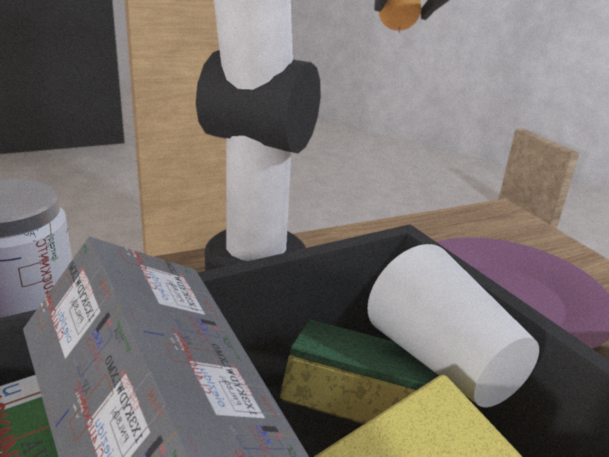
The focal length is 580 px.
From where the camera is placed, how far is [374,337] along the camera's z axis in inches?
17.12

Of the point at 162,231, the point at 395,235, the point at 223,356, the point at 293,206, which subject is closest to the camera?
the point at 223,356

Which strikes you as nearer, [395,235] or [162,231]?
[395,235]

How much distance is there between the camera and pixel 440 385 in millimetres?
313

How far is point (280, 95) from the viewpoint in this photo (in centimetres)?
48.9

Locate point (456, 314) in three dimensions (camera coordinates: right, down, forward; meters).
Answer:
(0.090, 0.051, 0.348)

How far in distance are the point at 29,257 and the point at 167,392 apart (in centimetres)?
24.1

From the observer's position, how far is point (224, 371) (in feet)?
0.921

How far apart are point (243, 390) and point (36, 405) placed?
0.418 feet

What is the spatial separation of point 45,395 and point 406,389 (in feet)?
0.677

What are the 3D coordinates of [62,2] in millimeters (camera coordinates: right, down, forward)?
(-1067, -997, 2580)

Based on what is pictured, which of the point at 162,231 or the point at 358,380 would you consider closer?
the point at 358,380

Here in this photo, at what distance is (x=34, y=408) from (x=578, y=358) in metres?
0.315

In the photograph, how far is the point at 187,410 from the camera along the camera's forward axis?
0.237m

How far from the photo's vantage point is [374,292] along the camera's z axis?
388mm

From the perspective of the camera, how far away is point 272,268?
42.0 centimetres

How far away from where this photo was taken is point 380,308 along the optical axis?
1.263 feet
